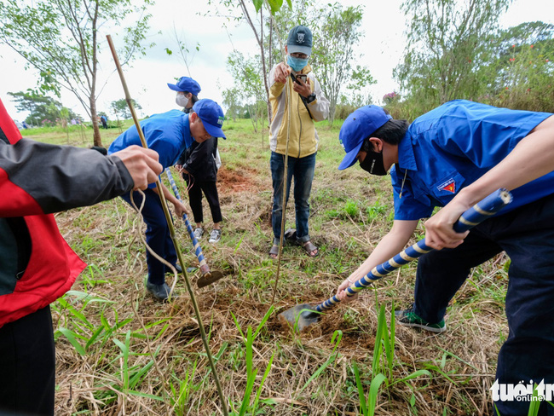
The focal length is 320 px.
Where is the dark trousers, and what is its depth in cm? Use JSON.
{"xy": [155, 234], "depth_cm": 173.7}
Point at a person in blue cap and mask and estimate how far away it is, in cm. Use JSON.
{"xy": [297, 133], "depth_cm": 205.9}
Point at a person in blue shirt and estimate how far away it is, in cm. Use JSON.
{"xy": [168, 150], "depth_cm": 163.2}
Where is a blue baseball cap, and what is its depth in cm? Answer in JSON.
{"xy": [360, 130], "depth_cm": 129.0}
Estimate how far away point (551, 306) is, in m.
0.982
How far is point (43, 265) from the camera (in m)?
0.820
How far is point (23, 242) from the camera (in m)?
0.796
